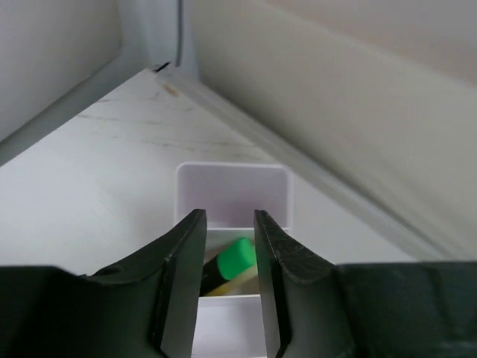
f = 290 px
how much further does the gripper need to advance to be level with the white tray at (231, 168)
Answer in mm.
82 millimetres
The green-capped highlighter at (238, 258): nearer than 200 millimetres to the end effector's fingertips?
yes
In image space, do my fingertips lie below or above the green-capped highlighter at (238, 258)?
above
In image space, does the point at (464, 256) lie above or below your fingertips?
below
